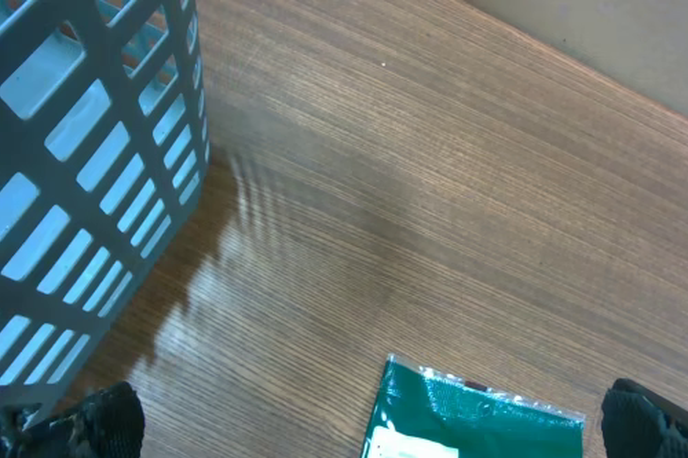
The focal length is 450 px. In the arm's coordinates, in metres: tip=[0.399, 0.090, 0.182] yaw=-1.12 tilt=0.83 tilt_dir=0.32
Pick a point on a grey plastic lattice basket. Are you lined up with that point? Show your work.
Grey plastic lattice basket: pixel (73, 145)
Spot straight below the gripper: (326, 415)
Gap right in the image ≈ -0.095 m
Gap up in the image ≈ 0.079 m
Image right, in the arm's axes = (cos(yaw), sin(yaw)) = (cos(-1.12), sin(-1.12)) = (0.436, -0.900)
Image up, in the arm's axes = (-sin(yaw), cos(yaw)) = (0.900, 0.436)
Move = gap right × image right + gap up × image up = -0.095 × (0.436, -0.900) + 0.079 × (0.900, 0.436) = (0.030, 0.120) m
Target = tip + move = (0.399, 0.090) + (0.030, 0.120) = (0.429, 0.210) m
Length of the move = √(0.030² + 0.120²) = 0.124 m
Lined up (within 0.02 m)? 0.124 ≥ 0.02, so no
